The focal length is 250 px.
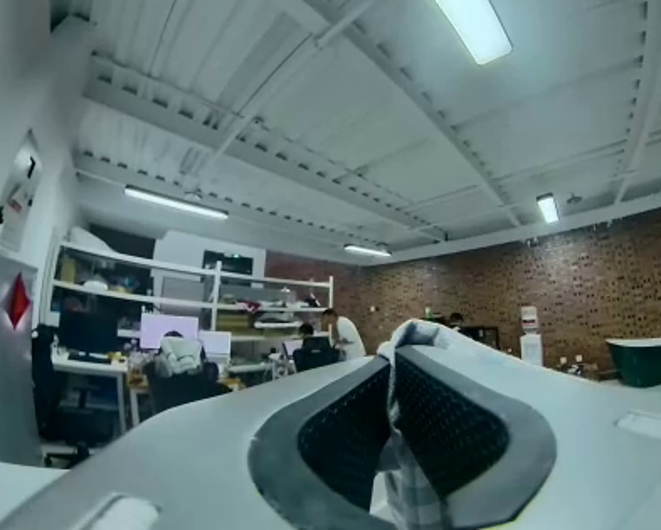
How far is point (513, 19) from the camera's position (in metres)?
0.71

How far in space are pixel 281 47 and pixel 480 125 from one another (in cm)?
163.0

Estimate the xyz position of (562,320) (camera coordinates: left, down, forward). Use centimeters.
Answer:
(-339.3, 101.8, 289.2)

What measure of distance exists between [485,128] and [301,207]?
270.2 centimetres

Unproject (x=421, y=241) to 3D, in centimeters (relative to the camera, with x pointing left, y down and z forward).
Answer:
(-182.6, -44.4, 489.1)

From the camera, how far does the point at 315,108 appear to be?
1681 millimetres

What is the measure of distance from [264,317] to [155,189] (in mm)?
2271

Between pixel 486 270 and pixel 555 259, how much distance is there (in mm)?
1177

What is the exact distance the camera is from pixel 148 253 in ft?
15.46

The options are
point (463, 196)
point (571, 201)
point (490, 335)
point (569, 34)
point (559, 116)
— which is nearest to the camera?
point (569, 34)

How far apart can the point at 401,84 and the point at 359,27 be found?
418 millimetres

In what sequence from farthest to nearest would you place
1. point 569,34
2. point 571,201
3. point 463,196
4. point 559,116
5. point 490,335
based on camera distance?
point 490,335 → point 463,196 → point 571,201 → point 559,116 → point 569,34

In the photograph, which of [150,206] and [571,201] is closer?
[571,201]

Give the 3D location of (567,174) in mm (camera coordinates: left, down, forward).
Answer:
(-2838, -993, 2100)

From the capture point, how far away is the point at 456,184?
2.69m

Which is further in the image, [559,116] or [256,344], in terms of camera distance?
[256,344]

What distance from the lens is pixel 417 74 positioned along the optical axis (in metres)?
1.26

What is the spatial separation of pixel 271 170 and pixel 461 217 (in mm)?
3012

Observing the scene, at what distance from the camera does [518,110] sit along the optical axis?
136.7 centimetres

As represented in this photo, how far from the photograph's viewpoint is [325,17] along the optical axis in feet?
2.72

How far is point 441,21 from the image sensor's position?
85.8 cm

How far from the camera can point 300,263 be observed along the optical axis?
16.049 feet

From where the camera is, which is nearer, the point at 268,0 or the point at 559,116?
the point at 268,0
